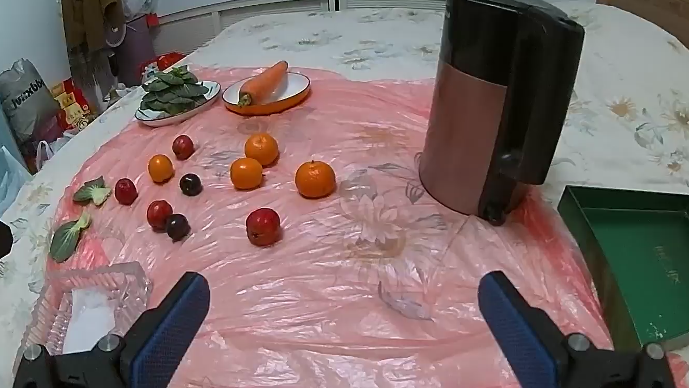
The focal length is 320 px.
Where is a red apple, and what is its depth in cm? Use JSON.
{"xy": [264, 222], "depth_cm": 29.3}
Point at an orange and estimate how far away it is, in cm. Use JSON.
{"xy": [314, 177], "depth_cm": 34.9}
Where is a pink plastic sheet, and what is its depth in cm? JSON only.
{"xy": [345, 365], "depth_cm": 19.3}
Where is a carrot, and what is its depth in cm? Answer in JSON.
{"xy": [258, 88], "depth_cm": 53.8}
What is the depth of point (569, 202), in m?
0.298
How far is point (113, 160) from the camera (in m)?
0.426
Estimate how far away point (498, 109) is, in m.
0.272
